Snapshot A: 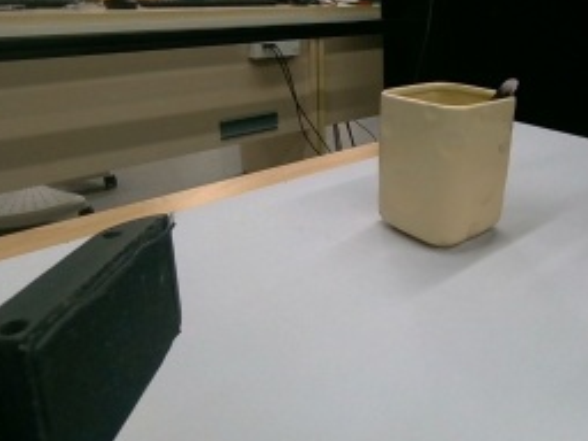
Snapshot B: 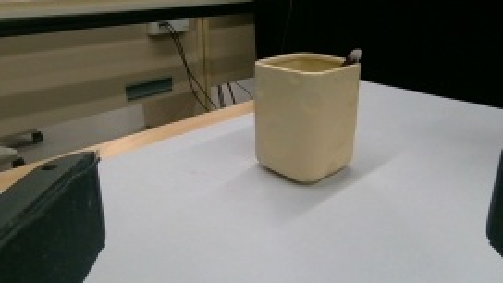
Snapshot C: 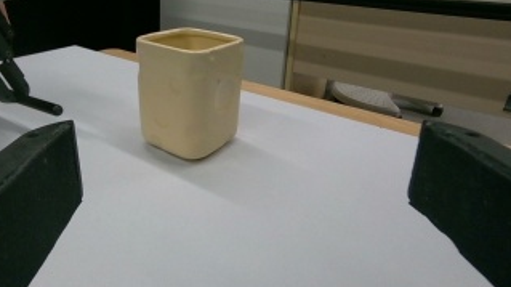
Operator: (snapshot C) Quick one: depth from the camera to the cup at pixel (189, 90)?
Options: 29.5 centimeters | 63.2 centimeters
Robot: 29.5 centimeters
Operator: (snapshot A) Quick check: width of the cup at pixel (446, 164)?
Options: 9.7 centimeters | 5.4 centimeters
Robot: 9.7 centimeters
